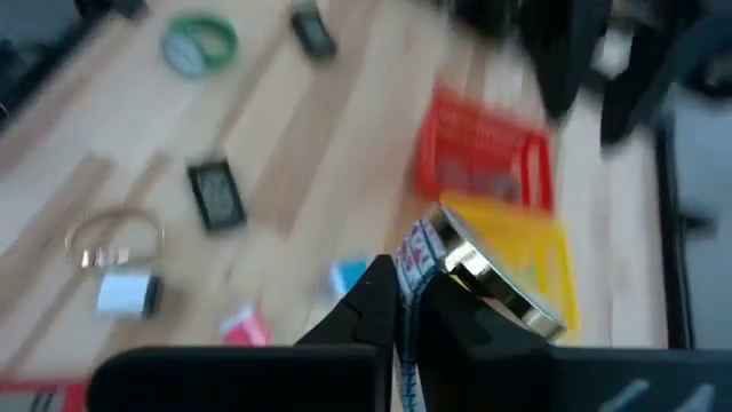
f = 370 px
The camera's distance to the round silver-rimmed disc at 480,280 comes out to 8.1 cm.
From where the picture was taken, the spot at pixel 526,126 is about 42.4 cm away.
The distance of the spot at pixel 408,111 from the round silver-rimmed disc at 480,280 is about 38.4 cm.
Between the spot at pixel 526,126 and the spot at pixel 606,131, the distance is 25.7 cm.
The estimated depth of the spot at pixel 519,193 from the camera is 43.2 cm.
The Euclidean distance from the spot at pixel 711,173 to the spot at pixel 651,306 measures 31.5 cm.
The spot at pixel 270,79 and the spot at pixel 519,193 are 30.6 cm apart.
